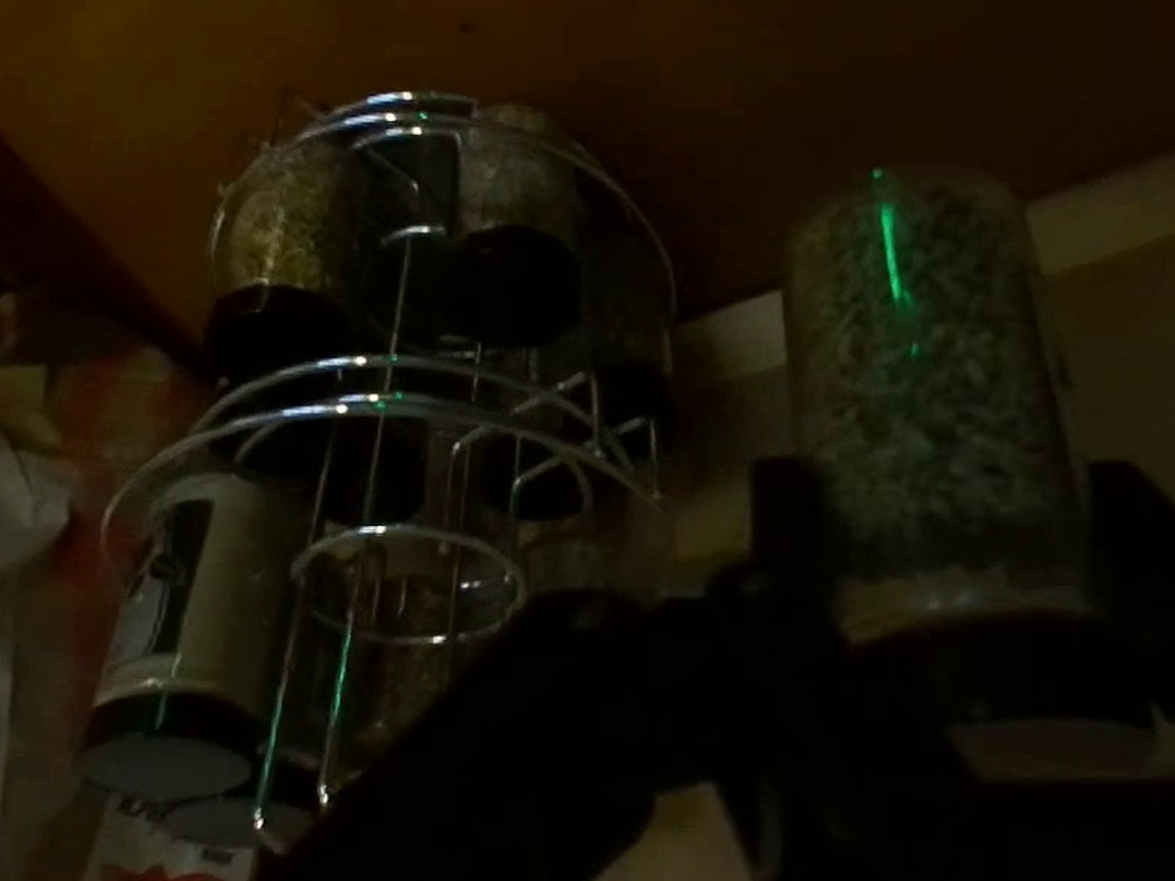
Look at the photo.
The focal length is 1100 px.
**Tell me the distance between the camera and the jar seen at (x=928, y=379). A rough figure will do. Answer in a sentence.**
The jar seen at (x=928, y=379) appears at a camera distance of 156 millimetres.

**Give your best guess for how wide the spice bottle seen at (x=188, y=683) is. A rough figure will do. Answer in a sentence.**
The estimated width of the spice bottle seen at (x=188, y=683) is 45 millimetres.

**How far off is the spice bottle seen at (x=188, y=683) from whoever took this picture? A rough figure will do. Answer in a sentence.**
Seen from the camera, the spice bottle seen at (x=188, y=683) lies at a depth of 302 millimetres.

